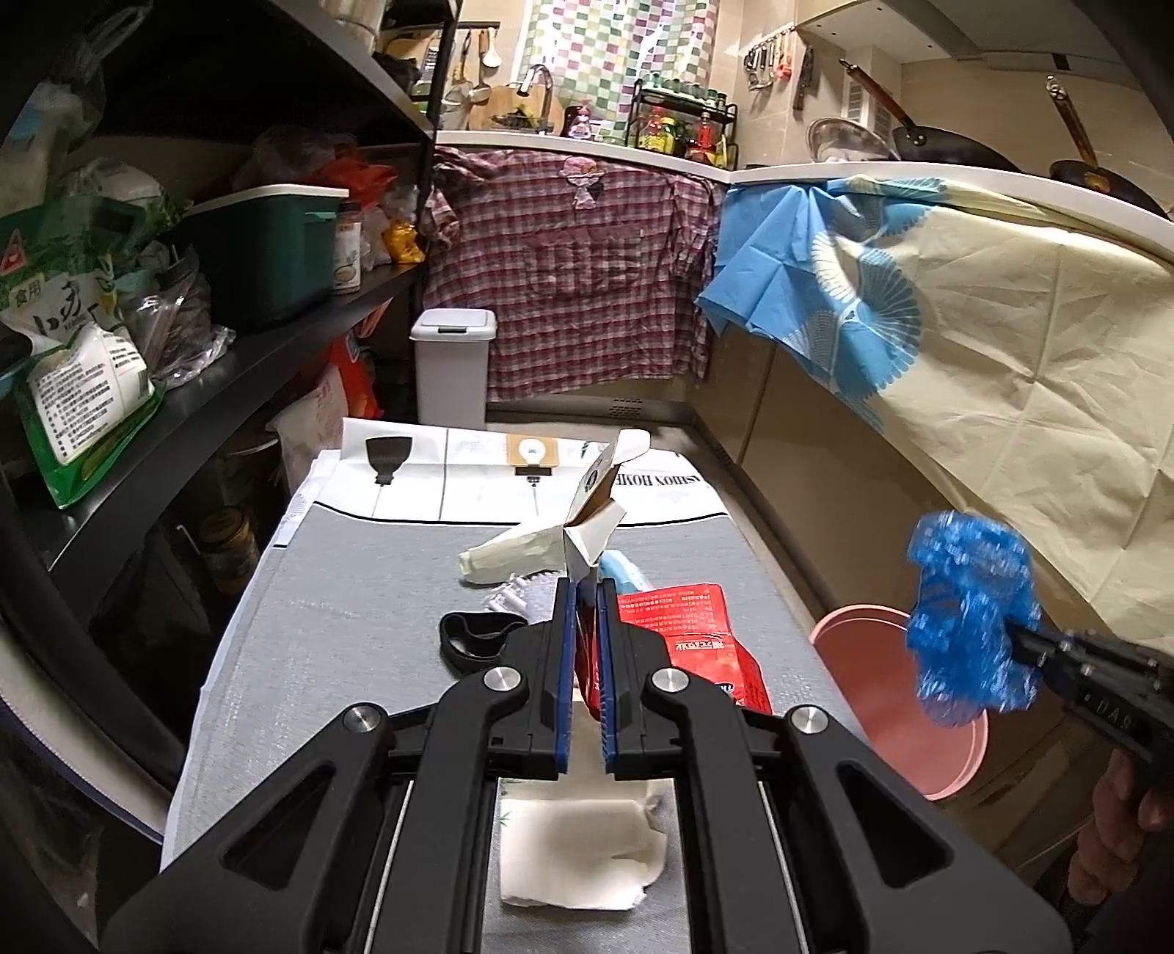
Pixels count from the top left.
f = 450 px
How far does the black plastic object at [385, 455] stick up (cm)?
2.5 cm
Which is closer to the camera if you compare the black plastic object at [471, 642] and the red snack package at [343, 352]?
the black plastic object
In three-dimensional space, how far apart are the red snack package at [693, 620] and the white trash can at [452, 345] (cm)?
92.7 cm
